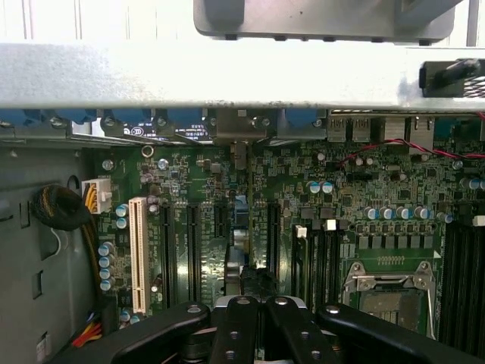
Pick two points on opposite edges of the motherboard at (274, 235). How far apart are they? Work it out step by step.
Real size ~ 27.4 cm
Edges: (98, 229), (445, 241)
Apparent size = sqrt((445 - 98)**2 + (241 - 229)**2) = 347 px
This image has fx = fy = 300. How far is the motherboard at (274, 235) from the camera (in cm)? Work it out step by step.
Depth = focal length * real size / apparent size = 300 * 27.4 / 347 = 23.7 cm
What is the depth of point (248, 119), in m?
0.116
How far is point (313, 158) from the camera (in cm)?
22.8
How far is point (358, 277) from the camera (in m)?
0.235
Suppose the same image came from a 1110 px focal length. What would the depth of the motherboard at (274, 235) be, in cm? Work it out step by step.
Depth = focal length * real size / apparent size = 1110 * 27.4 / 347 = 87.6 cm
